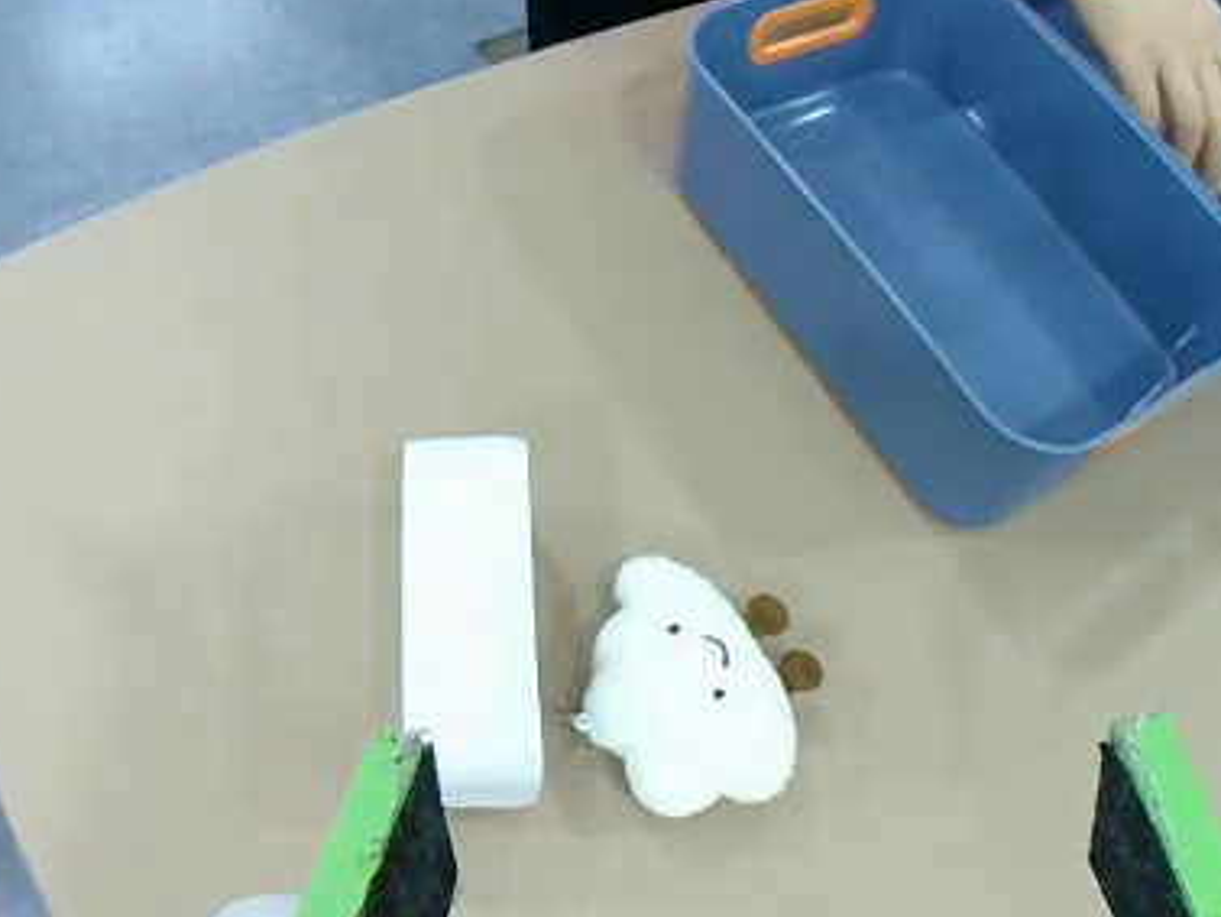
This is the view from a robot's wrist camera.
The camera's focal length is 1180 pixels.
Operator: How wide does the white plush toy located at [688, 701] measure?
1. 164 mm
2. 92 mm
Robot: 2
